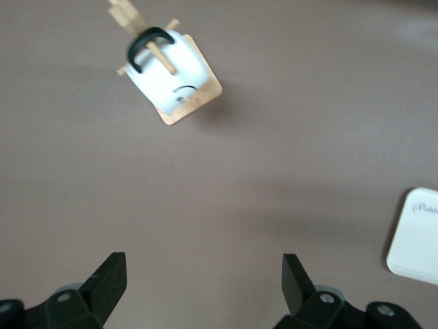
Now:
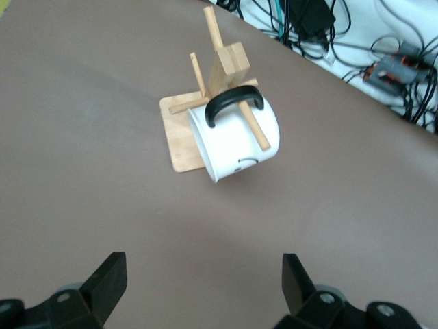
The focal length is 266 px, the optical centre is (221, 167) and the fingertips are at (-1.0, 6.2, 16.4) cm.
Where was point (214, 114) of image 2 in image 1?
[133, 61]
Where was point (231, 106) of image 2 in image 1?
[147, 50]
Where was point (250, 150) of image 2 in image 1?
[178, 80]
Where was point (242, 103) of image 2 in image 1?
[149, 45]
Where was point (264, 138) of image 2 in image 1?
[170, 66]
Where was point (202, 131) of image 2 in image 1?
[136, 79]
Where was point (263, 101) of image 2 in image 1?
[170, 36]
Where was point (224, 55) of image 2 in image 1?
[116, 12]
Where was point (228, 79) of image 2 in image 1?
[130, 29]
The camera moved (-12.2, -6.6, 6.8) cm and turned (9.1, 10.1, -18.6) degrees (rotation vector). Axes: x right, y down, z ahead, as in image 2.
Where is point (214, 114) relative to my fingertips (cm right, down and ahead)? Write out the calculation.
Same point in image 1: (133, 61)
Lens distortion: small
Corrected for the turn = (133, 61) rotated by (-9.1, -10.1, 18.6) degrees = (118, 72)
Shift in x = 118 - 214 = -96 px
Pixels from centre = 118 - 221 = -103 px
Depth = (focal length × move right - pixels from centre × move ahead) / shift = (266 × (-12.2) - (-103) × 6.8) / (-96) = (-3245.2 - (-700.4)) / (-96) = -2544.8 / (-96) = 26.5 cm
Right of the camera = (x - centre x) × depth / focal length = (214 - 221) × 26.5 / 266 = -0.7 cm
Down from the camera = (y - centre y) × depth / focal length = (114 - 167) × 26.5 / 266 = -5.3 cm
From the fingertips = (right, down, depth) - fingertips = (-0.7, -5.3, 26.5) - (-1.0, 6.2, 16.4) = (0.3, -11.5, 10.1) cm
Between the fingers? no
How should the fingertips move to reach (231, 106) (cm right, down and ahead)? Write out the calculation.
Same point in image 1: (147, 50)
Lens distortion: small
Corrected for the turn = (147, 50) rotated by (-9.1, -10.1, 18.6) degrees = (136, 68)
Shift in x = 136 - 231 = -95 px
Pixels from centre = 136 - 221 = -85 px
Depth = (focal length × move right - pixels from centre × move ahead) / shift = (266 × (-12.2) - (-85) × 6.8) / (-95) = (-3245.2 - (-578)) / (-95) = -2667.2 / (-95) = 28.1 cm
Right of the camera = (x - centre x) × depth / focal length = (231 - 221) × 28.1 / 266 = 1.1 cm
Down from the camera = (y - centre y) × depth / focal length = (106 - 167) × 28.1 / 266 = -6.4 cm
From the fingertips = (right, down, depth) - fingertips = (1.1, -6.4, 28.1) - (-1.0, 6.2, 16.4) = (2.1, -12.6, 11.7) cm
Between the fingers? no
